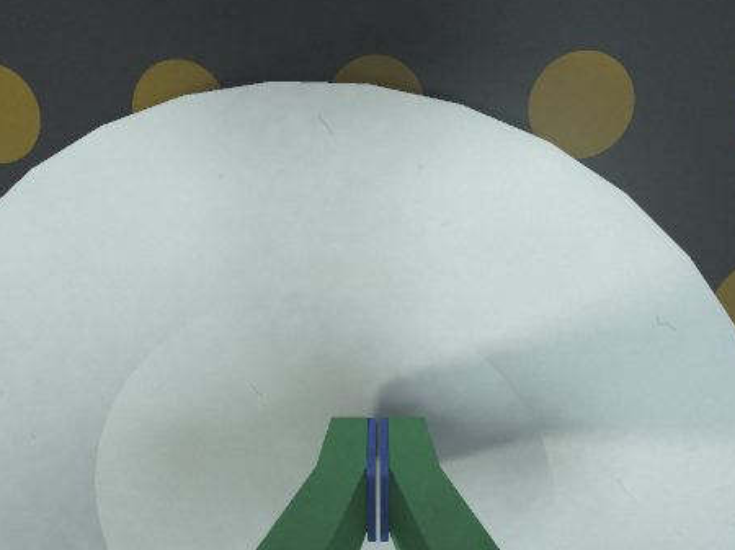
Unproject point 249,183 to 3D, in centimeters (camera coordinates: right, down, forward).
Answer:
(-2.7, -2.1, 11.8)

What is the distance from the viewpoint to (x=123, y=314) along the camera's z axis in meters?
0.131

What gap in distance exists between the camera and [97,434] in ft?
0.470

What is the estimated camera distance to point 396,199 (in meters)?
0.117

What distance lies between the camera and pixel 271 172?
0.117 m

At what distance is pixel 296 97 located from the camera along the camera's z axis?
4.34 inches

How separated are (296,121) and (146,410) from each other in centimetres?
9.0

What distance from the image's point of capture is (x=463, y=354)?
0.132 m

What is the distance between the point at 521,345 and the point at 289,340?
0.059 m

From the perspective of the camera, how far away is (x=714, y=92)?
12.0 cm

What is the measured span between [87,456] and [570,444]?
0.439 ft

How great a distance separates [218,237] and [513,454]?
96 mm

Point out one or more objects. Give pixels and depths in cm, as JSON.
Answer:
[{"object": "plate", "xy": [309, 299], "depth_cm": 13.2}]

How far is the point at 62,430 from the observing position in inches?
5.52

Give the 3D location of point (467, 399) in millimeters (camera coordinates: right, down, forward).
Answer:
(27, 33, 134)
